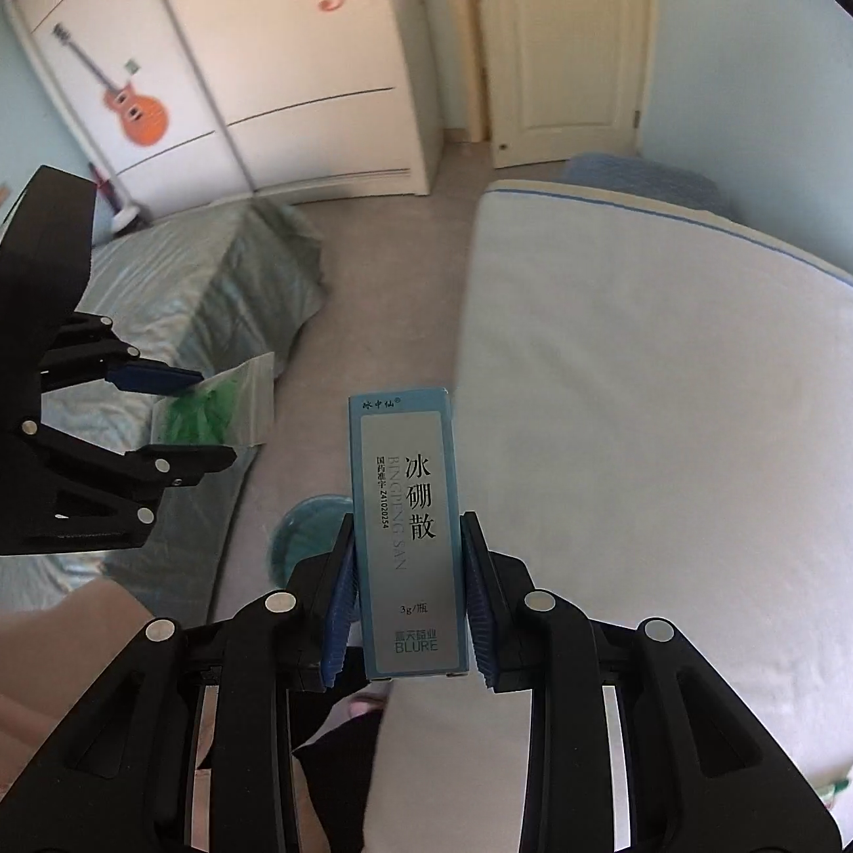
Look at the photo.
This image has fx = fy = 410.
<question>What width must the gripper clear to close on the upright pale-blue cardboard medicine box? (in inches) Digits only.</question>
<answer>1.1</answer>
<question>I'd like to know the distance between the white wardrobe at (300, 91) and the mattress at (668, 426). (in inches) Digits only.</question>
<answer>62.4</answer>
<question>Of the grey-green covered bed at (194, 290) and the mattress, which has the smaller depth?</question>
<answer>mattress</answer>
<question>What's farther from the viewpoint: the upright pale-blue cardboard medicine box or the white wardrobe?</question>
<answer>white wardrobe</answer>
